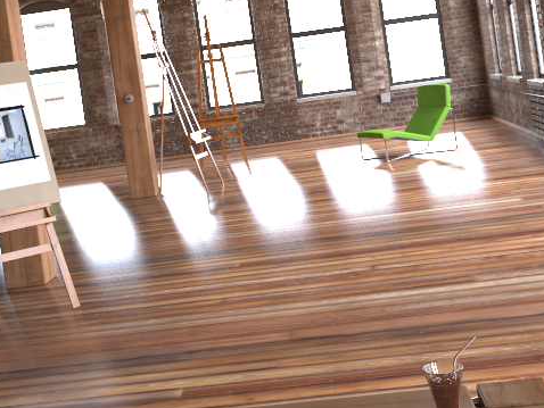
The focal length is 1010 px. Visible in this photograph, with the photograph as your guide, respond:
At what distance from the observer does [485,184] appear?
9.02m

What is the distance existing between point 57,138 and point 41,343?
11.2 metres

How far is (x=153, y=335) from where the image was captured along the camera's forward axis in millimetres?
5374

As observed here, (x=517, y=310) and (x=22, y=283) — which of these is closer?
(x=517, y=310)

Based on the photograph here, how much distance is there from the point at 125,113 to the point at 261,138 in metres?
5.04

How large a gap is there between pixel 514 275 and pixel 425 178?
432cm

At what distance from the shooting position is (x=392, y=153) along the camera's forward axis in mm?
12531

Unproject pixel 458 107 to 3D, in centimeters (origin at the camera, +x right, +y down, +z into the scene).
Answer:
(292, -152, 1591)

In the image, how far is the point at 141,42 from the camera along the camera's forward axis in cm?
1623

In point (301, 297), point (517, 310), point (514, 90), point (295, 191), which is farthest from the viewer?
point (514, 90)

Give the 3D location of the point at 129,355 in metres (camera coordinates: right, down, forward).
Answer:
(-0.70, 0.74, 5.07)

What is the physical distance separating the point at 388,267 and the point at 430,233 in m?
0.99

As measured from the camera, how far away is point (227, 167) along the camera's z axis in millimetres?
13619

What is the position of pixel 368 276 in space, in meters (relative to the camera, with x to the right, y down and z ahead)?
(0.56, 0.42, 6.07)

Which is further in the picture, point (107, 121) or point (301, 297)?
point (107, 121)

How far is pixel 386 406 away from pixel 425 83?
1395 centimetres

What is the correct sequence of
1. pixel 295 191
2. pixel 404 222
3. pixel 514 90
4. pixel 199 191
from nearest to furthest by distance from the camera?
pixel 404 222 → pixel 295 191 → pixel 199 191 → pixel 514 90

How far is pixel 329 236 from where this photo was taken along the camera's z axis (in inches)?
296

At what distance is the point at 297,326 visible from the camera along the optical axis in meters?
5.18

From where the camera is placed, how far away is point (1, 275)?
773 cm

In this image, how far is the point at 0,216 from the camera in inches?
240

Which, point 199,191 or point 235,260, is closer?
point 235,260

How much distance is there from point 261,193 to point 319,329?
543cm
